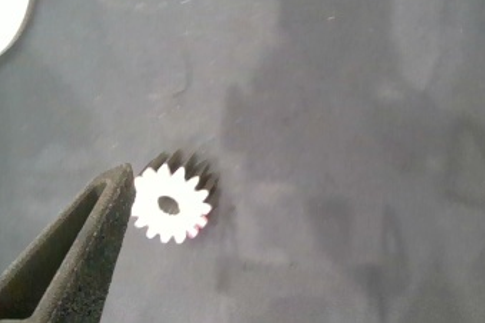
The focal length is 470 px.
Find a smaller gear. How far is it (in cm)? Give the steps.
Position in the image: (175, 183)
Edge pixels: (169, 241), (178, 151)
Size in pixels = √((178 - 169)² + (241 - 151)²) = 90 px
Real size ≈ 5.6 cm
Distance = focal length × real size / size in pixels = 470 × 5.6 / 90 = 29.2 cm
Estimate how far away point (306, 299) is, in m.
0.33
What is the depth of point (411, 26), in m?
0.25
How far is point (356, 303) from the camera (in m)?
0.33
